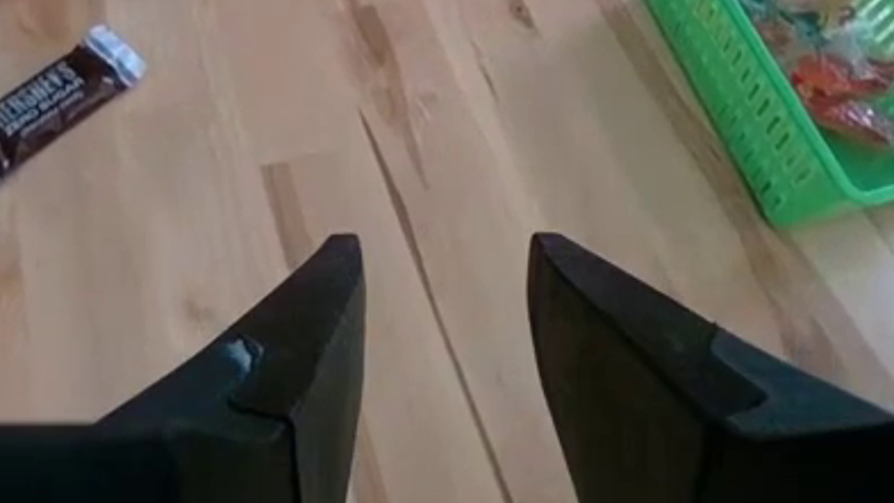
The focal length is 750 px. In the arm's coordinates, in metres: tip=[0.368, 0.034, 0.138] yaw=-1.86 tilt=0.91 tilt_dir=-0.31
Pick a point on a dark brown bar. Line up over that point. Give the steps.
Dark brown bar: pixel (35, 105)
Spot straight below the gripper: (417, 448)
Gap right in the picture ≈ -0.142 m
Gap up in the picture ≈ 0.117 m
Picture right, in the arm's axes = (cos(yaw), sin(yaw)) = (cos(-1.86), sin(-1.86)) = (-0.285, -0.958)
Picture up, in the arm's axes = (-sin(yaw), cos(yaw)) = (0.958, -0.285)
Move = gap right * picture right + gap up * picture up = -0.142 * (-0.285, -0.958) + 0.117 * (0.958, -0.285) = (0.153, 0.103) m
Goal = tip + move = (0.368, 0.034) + (0.153, 0.103) = (0.521, 0.137) m
Length of the move = sqrt(0.153^2 + 0.103^2) = 0.184 m
Lined up before the move (within 0.02 m)? 0.184 >= 0.02, so no
